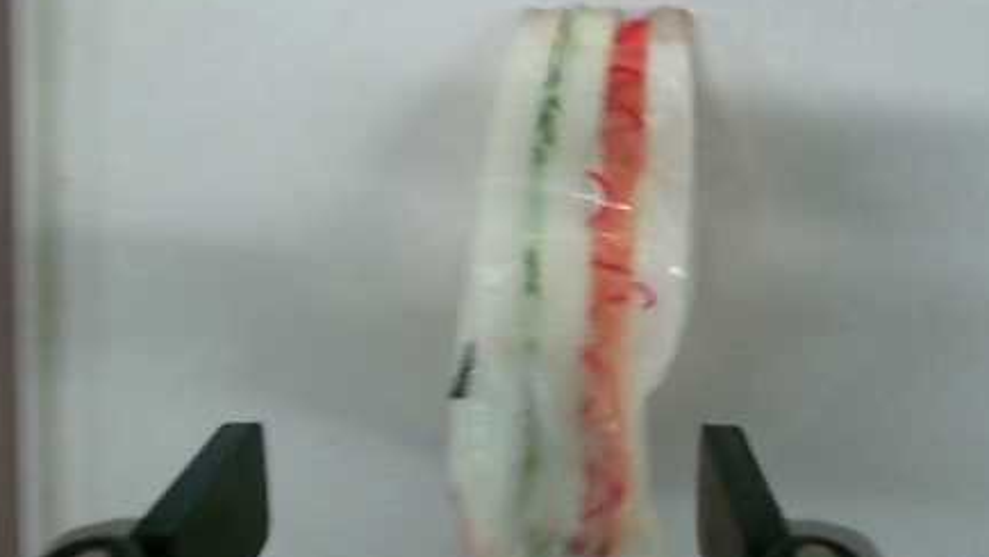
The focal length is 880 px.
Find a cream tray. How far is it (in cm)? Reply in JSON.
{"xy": [230, 110], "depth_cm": 26.4}
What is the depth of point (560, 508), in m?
0.193
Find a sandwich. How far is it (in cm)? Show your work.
Position in the image: (578, 339)
Edge pixels: (463, 302), (682, 326)
Apparent size = √((682 − 463)² + (326 − 302)²) = 220 px
Physical size ≈ 5.1 cm
Distance from the camera = focal length × physical size / apparent size = 880 × 5.1 / 220 = 20.4 cm
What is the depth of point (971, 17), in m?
0.242
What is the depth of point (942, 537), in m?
0.279
